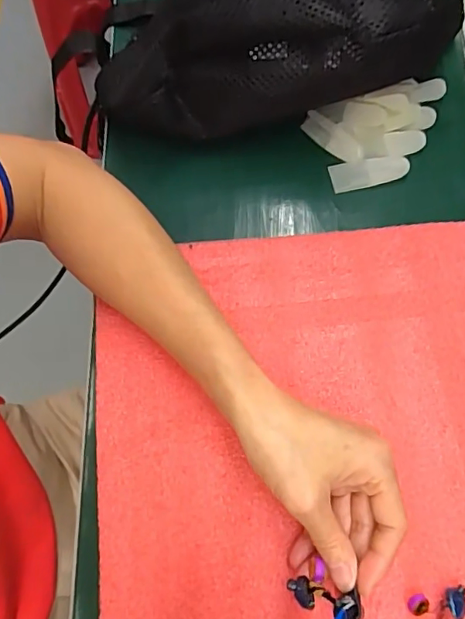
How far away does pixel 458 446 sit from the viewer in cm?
29.5

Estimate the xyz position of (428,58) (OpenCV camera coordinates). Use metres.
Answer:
(0.148, -0.186, 0.378)

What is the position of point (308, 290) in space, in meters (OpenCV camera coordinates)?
(0.054, -0.012, 0.342)

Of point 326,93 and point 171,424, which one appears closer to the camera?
point 171,424

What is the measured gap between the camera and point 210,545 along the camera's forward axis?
0.926 ft

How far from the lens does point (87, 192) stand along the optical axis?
0.315 metres

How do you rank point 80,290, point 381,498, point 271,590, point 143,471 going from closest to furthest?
point 381,498 < point 271,590 < point 143,471 < point 80,290

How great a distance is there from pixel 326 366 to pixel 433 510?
0.109 m

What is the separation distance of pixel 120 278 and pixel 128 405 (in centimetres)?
8.1

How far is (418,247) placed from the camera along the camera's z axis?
1.144ft

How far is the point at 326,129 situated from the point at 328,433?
25.4 cm

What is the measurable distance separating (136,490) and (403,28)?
0.325 m

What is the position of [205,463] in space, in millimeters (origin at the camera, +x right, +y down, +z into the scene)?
(-16, 96, 300)

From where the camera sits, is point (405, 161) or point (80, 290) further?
point (80, 290)

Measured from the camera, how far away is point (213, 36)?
0.331 m

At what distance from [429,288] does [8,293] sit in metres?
0.560

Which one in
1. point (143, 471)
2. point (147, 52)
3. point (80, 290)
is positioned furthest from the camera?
point (80, 290)

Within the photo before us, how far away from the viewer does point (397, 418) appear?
12.05 inches

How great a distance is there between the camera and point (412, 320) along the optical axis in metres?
0.329

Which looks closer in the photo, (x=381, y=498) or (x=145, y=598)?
(x=381, y=498)

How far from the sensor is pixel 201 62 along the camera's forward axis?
0.349 m

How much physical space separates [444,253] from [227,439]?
199 millimetres

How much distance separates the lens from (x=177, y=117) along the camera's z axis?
0.385 meters
